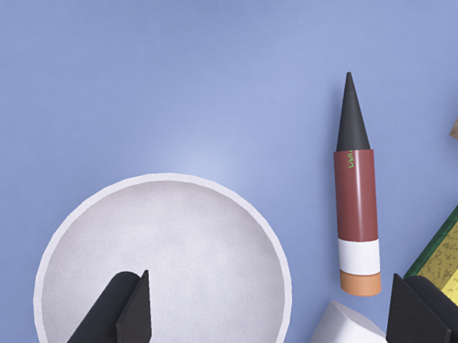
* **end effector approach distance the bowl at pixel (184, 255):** 6.2 centimetres
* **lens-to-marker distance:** 14.6 centimetres
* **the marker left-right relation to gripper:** Right
